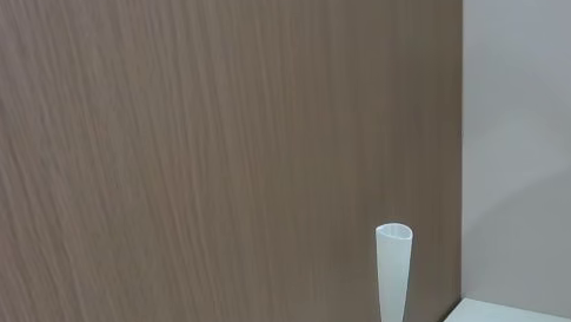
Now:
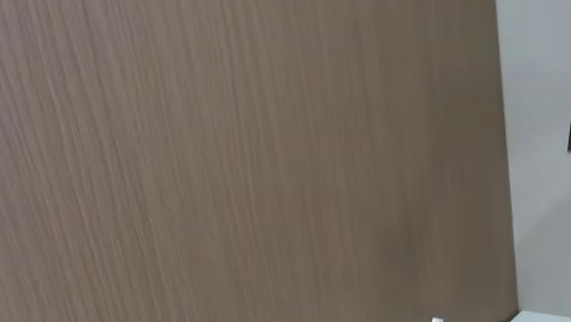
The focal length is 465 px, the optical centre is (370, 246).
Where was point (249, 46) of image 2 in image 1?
[195, 20]
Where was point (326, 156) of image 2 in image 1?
[283, 154]
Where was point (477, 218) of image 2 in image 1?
[429, 210]
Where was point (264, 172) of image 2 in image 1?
[212, 178]
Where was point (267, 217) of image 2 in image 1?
[215, 231]
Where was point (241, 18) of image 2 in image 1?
out of view
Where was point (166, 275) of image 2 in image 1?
[91, 316]
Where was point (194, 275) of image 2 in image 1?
[127, 311]
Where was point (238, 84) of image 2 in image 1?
[181, 69]
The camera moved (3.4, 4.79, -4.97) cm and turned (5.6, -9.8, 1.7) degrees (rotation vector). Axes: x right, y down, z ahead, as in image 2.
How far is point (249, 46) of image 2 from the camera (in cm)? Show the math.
Match in image 1: (195, 20)
Lens distortion: small
Without the rotation = (195, 20) rotated by (-5.6, 9.8, -1.7) degrees = (281, 87)
Disparity in y = 87 − 46 = 41 px
Pixels from centre = 87 − 246 = -159 px
Depth = (focal length × move down − pixels from centre × move ahead) / disparity = (465 × 4.79 − (-159) × (-4.97)) / 41 = (2227.35 − 790.23) / 41 = 1437.12 / 41 = 35.1 cm
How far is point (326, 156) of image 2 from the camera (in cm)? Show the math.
Match in image 1: (283, 154)
Lens distortion: small
Without the rotation = (283, 154) rotated by (-5.6, 9.8, -1.7) degrees = (362, 203)
Disparity in y = 203 − 156 = 47 px
Pixels from centre = 203 − 246 = -43 px
Depth = (focal length × move down − pixels from centre × move ahead) / disparity = (465 × 4.79 − (-43) × (-4.97)) / 47 = (2227.35 − 213.71) / 47 = 2013.64 / 47 = 42.8 cm
